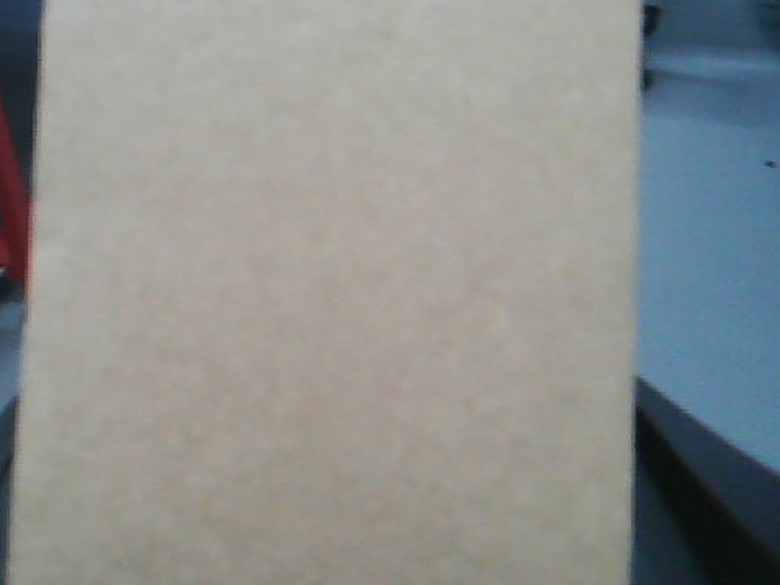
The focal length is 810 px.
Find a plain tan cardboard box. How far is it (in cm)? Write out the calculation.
Pixel: (329, 355)
Endpoints: (38, 207), (633, 218)
Size in the image = sqrt((633 - 38)^2 + (218 - 207)^2) = 595 px
True size: about 5.3 cm
Depth = focal length * true size / size in the image = 810 * 5.3 / 595 = 7.2 cm
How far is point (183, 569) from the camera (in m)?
0.072
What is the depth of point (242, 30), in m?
0.075
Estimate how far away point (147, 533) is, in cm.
7.2
